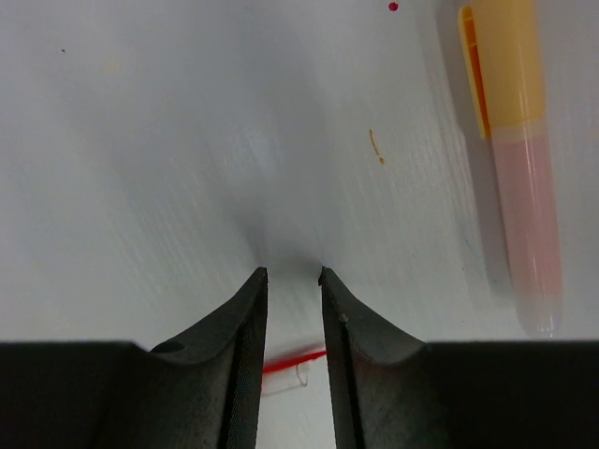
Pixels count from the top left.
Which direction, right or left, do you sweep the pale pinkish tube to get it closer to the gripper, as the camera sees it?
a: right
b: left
b
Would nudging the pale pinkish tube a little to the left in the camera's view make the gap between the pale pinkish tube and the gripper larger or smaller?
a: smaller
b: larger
a
